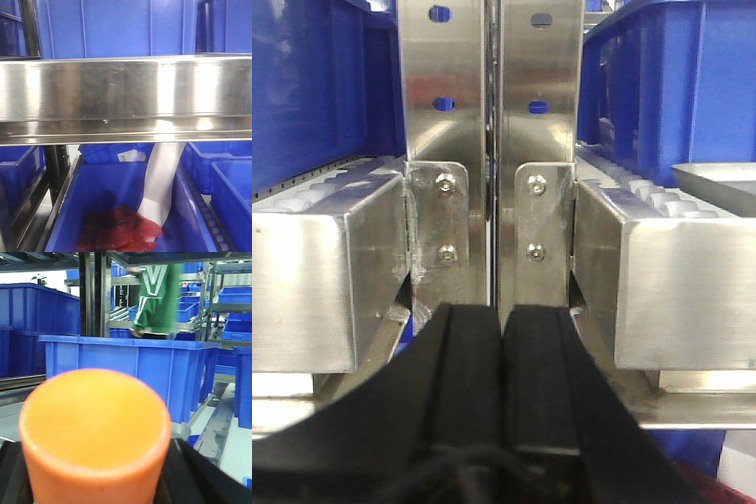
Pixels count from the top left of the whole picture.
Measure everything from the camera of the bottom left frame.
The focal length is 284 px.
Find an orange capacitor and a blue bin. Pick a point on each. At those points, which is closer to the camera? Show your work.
Orange capacitor: pixel (95, 425), depth ≈ 8.2 cm
Blue bin: pixel (130, 367), depth ≈ 56.9 cm
Compare the depths: 8.2 < 56.9
Closer to the camera: orange capacitor
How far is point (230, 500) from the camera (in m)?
0.072
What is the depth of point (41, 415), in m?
0.085
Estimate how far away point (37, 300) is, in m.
0.977
